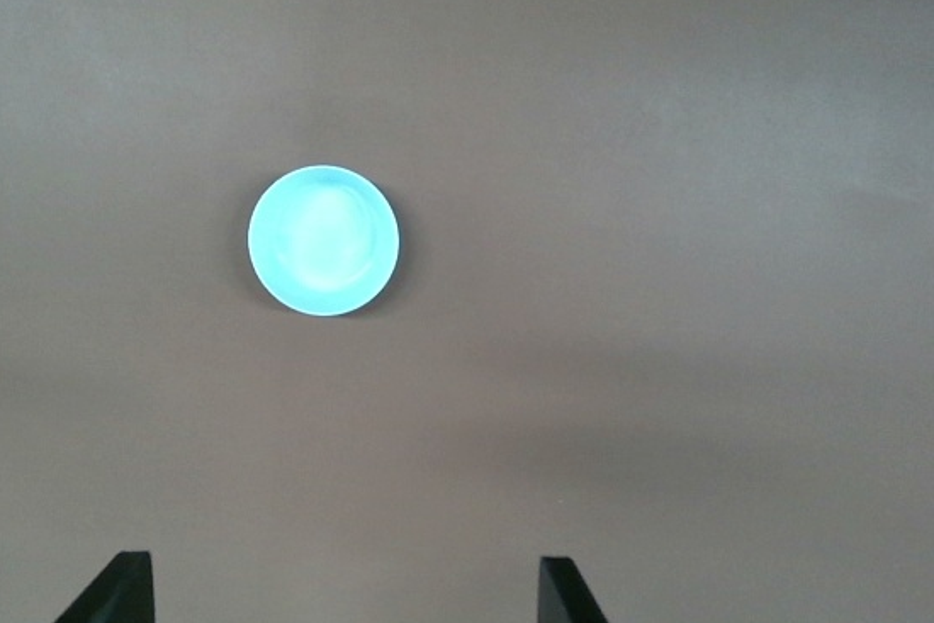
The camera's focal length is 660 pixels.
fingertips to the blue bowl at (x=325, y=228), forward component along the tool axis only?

16.3 in.

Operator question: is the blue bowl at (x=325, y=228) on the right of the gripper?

No.

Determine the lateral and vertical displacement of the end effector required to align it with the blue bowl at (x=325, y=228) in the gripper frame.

1.8 in left, 4.0 in up.

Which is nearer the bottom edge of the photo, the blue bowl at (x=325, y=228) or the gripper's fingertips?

The gripper's fingertips.

